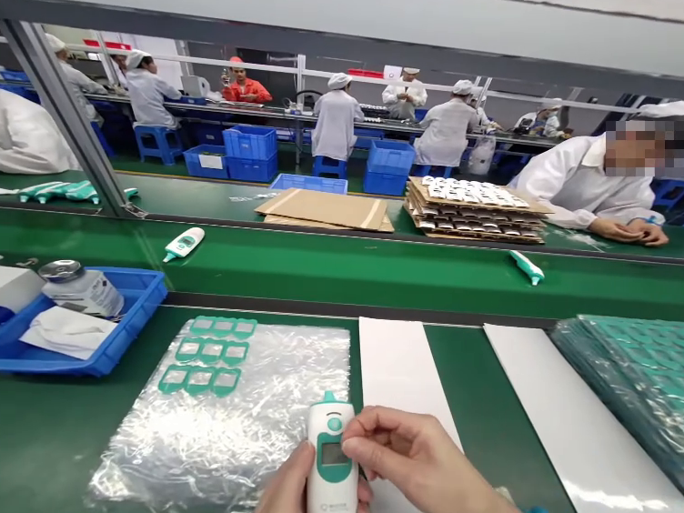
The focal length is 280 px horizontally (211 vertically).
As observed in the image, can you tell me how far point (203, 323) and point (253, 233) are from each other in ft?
1.154

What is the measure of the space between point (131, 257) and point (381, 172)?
251.1 cm

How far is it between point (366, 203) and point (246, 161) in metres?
2.399

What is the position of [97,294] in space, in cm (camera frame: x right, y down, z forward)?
(-34.3, 7.1, 38.7)

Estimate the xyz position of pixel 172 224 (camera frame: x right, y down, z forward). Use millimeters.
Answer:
(-459, -113, 767)

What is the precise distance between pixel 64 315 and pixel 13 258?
1.564m

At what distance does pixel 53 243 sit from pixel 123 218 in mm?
994

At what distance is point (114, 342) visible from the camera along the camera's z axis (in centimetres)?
34.9

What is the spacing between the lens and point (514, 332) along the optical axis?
492 millimetres

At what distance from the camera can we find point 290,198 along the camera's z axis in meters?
0.883

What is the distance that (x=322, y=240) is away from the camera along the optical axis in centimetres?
69.8

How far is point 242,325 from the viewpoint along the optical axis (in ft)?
1.347

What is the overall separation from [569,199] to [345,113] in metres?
2.466

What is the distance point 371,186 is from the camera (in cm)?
305.0

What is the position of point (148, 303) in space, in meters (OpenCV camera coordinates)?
(-0.293, 0.095, 0.419)

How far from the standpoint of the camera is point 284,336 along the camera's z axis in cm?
40.4

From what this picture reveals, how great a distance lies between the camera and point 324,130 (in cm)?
300.5

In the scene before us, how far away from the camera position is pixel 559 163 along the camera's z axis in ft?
3.460
